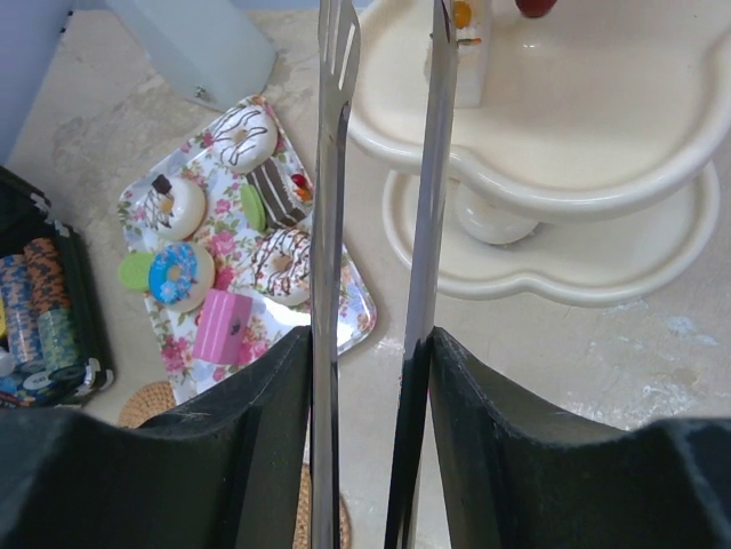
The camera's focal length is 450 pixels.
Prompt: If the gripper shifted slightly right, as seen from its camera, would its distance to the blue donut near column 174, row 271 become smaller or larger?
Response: Larger

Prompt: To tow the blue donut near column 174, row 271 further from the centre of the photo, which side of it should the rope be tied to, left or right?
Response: Left

